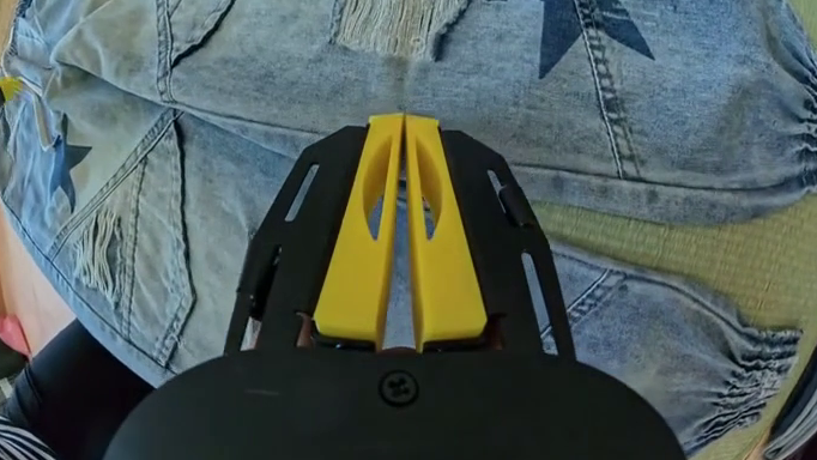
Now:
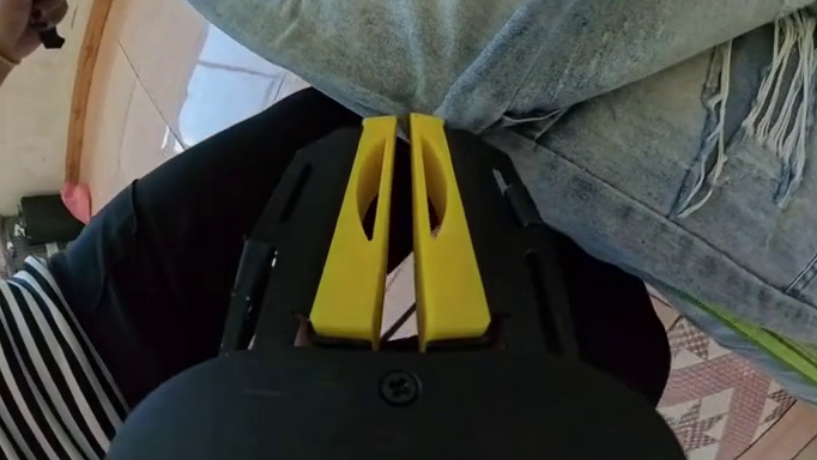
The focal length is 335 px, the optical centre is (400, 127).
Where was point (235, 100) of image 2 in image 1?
hidden
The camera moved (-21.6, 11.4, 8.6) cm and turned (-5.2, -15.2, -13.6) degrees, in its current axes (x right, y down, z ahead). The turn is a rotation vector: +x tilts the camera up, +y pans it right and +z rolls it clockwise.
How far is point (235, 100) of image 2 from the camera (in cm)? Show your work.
Same point in image 1: hidden, so can't triangulate
Depth by eye ≈ 99.6 cm
